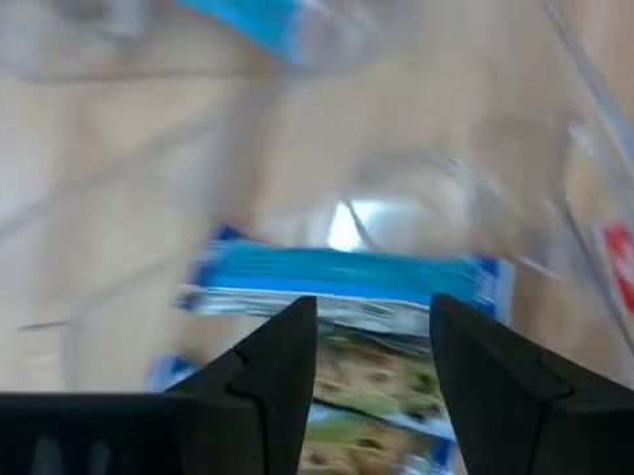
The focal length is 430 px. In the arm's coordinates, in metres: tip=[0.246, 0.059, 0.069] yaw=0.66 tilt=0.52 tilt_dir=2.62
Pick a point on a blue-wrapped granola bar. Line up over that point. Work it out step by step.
Blue-wrapped granola bar: pixel (348, 283)
Going straight down, the gripper lands at: (397, 309)
Gap right in the image ≈ -0.020 m
Gap up in the image ≈ 0.010 m
Image right, in the arm's axes = (cos(yaw), sin(yaw)) = (cos(0.66), sin(0.66)) = (0.790, 0.613)
Image up, in the arm's axes = (-sin(yaw), cos(yaw)) = (-0.613, 0.790)
Move = gap right × image right + gap up × image up = -0.020 × (0.790, 0.613) + 0.010 × (-0.613, 0.790) = (-0.022, -0.004) m
Goal = tip + move = (0.246, 0.059) + (-0.022, -0.004) = (0.224, 0.055) m
Distance to move = √((-0.022)² + (-0.004)²) = 0.022 m
Lined up before the move (within 0.02 m)? 0.022 ≥ 0.02, so no
